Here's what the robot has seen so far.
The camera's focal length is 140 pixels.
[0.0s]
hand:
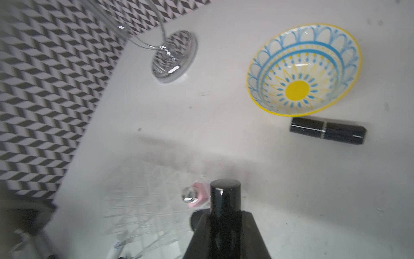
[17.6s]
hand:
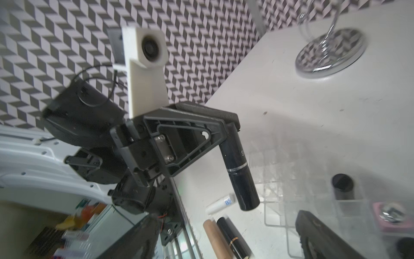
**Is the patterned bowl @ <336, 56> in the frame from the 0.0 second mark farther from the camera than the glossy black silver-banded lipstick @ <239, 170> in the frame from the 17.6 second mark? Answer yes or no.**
yes

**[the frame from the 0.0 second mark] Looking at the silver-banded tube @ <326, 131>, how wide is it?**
~19 mm

